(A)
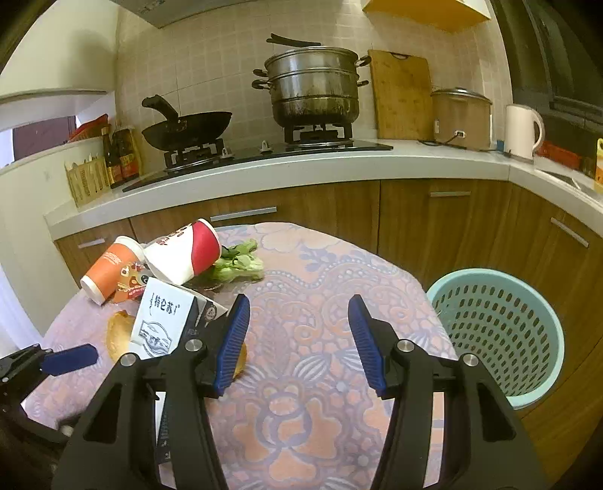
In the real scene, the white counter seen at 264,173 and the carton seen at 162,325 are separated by thirty-six centimetres, point to point.
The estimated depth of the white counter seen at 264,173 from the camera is forty-three centimetres.
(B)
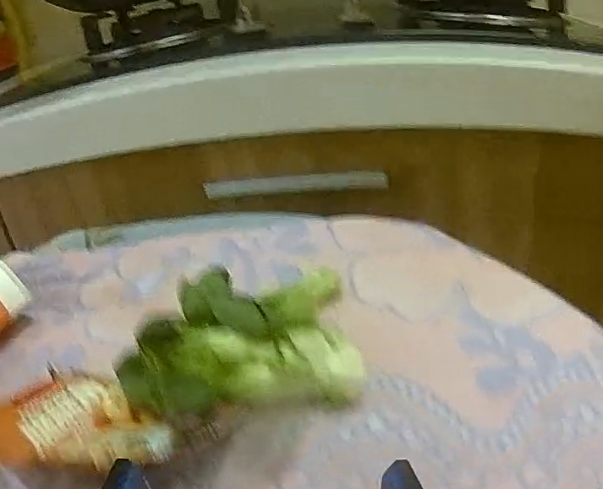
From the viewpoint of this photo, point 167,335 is twenty centimetres away.
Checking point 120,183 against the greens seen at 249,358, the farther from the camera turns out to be point 120,183.
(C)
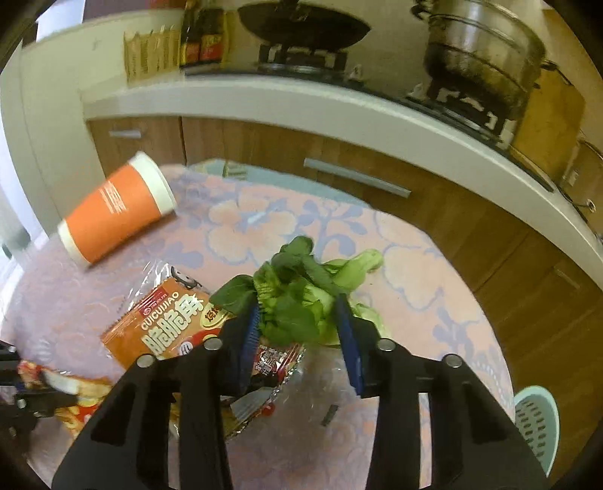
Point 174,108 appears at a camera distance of twenty-eight centimetres.
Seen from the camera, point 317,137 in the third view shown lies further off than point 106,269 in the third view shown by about eleven centimetres.
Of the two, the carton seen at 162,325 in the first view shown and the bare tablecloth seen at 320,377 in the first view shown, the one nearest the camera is the carton.
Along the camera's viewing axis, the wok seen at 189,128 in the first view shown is fifty-four centimetres out.
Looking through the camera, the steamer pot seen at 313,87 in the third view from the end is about fifty-four centimetres away.
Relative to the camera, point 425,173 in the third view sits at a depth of twenty-five centimetres.
